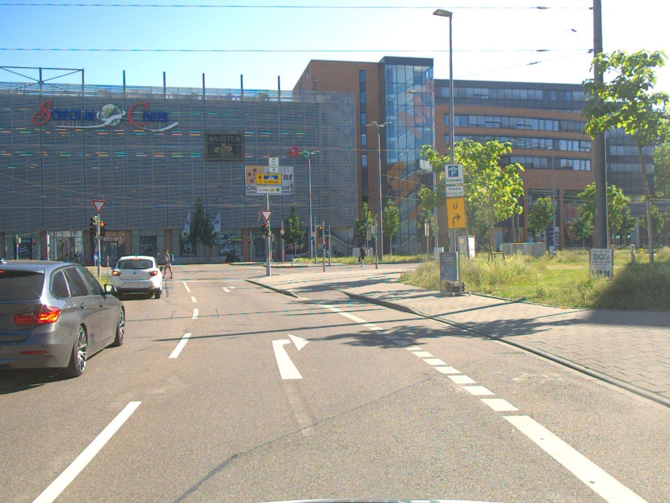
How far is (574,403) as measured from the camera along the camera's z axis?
21.8 feet

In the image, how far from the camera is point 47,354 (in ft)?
24.0

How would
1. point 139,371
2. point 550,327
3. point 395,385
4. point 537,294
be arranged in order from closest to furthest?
point 395,385 < point 139,371 < point 550,327 < point 537,294

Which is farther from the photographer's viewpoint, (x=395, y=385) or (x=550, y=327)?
(x=550, y=327)

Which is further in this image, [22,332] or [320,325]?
[320,325]

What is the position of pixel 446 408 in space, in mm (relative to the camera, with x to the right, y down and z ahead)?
(1091, 1465, 6603)

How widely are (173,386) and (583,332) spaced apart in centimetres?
717

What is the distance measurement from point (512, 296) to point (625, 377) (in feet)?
35.4

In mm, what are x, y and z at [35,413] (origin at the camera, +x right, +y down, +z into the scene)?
(-2934, 1516, 6705)

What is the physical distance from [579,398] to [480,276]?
54.1ft

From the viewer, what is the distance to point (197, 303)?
2073 centimetres

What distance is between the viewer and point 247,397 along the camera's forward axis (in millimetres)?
7161

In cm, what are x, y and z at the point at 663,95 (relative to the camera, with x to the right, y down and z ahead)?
(840, -380, 1708)

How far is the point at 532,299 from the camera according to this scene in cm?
1758

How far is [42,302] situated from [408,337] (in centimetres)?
666

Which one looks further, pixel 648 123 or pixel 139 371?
pixel 648 123

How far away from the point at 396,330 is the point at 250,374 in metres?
5.32

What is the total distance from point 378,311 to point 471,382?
32.1ft

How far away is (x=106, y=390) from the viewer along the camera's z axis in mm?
7625

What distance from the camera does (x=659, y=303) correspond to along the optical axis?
14.8 metres

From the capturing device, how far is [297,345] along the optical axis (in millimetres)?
11147

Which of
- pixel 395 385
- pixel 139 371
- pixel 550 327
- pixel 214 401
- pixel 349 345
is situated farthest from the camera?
pixel 550 327

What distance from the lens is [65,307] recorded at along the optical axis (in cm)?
793
